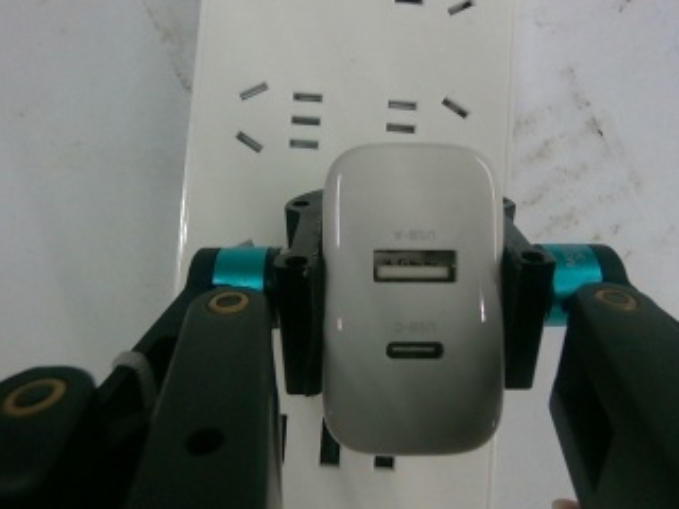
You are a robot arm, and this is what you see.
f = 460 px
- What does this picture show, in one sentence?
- A black gripper with teal bands holds a white USB charger above a white power strip lying on a pale, marked surface.
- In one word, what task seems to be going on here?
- Plugging
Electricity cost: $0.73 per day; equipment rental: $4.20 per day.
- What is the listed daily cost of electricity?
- The electricity cost is $0.73 per day.
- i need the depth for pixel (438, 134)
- 12.1 centimeters
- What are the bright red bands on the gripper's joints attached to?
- The bands are teal, not red.
